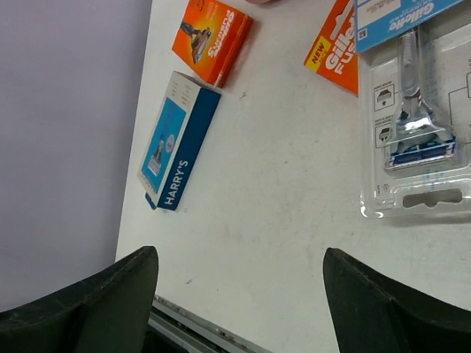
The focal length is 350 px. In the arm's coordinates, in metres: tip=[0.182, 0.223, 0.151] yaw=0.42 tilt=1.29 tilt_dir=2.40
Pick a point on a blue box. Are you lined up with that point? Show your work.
Blue box: at (385, 16)
Spot straight below the gripper: (419, 261)
Offset right in the picture: about 0.018 m (measured in the arm's xy plane; from this camera angle, the point appears left of the landing spot)
Offset up in the picture: about 0.162 m
Picture right, in the arm's axes = (cos(yaw), sin(yaw)) = (cos(0.42), sin(0.42)) = (0.913, 0.408)
Picture up, in the arm's axes = (-sin(yaw), cos(yaw)) = (-0.408, 0.913)
Move = offset right * picture right + offset up * picture up = 0.018 * (0.913, 0.408) + 0.162 * (-0.408, 0.913) = (-0.050, 0.155) m
Goal = tip + move = (0.182, 0.223) + (-0.050, 0.155) = (0.132, 0.378) m
Distance to move = sqrt((-0.050)^2 + 0.155^2) = 0.163 m
Lined up (within 0.02 m)? 0.163 >= 0.02, so no
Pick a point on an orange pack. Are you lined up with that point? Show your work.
Orange pack: at (213, 29)
Spot straight below the gripper: (419, 261)
Offset right in the picture: about -0.238 m
Offset up in the picture: about 0.326 m
Picture right, in the arm's axes = (cos(yaw), sin(yaw)) = (cos(0.42), sin(0.42)) = (0.913, 0.408)
Picture up, in the arm's axes = (-sin(yaw), cos(yaw)) = (-0.408, 0.913)
Move = offset right * picture right + offset up * picture up = -0.238 * (0.913, 0.408) + 0.326 * (-0.408, 0.913) = (-0.350, 0.201) m
Goal = tip + move = (0.182, 0.223) + (-0.350, 0.201) = (-0.168, 0.424) m
Distance to move = sqrt((-0.350)^2 + 0.201^2) = 0.404 m
Lined up (within 0.02 m)? 0.404 >= 0.02, so no
